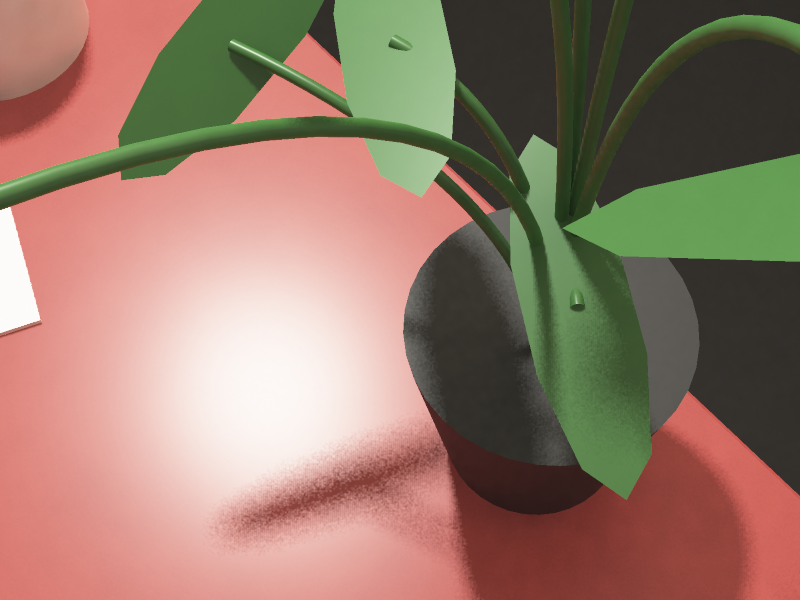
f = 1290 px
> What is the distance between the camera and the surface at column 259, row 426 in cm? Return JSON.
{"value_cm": 49.1}
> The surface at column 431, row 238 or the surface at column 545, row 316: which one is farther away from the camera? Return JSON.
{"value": "surface at column 431, row 238"}
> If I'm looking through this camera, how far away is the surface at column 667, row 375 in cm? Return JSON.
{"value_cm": 40.4}
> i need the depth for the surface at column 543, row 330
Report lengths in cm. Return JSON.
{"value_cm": 34.4}
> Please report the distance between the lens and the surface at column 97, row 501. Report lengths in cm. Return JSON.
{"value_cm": 47.8}
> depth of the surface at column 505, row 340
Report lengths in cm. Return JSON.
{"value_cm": 41.1}
